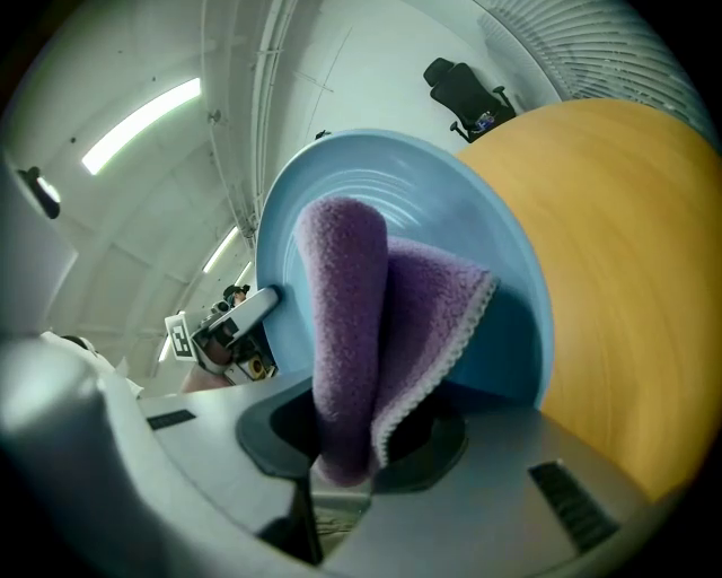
quick q: the surface at 367,125 under 10 feet from the cam? Return a boolean.
Answer:
true
Farther one, the surface at 201,256 or the surface at 216,278?
Answer:
the surface at 216,278
How much is the distance from the surface at 202,296 to the surface at 201,256? Measure in feet. A rough figure will do. Write numbers in words.
Answer:
five feet
From where the camera sits, does the surface at 202,296 lie nearer than the surface at 255,202? Return a boolean.
Answer:
false
Report the depth value at the surface at 214,291. Measure in feet. A rough figure will do. Write numbers in words.
Answer:
sixteen feet
Can you tell how far the surface at 308,136 is from the camera? Measure in feet. A rough figure will do. Write numbers in words.
Answer:
seven feet
So how far is the surface at 216,278 from the surface at 255,202? Measure in feet. A rough figure will do. Write numbers in words.
Answer:
eleven feet
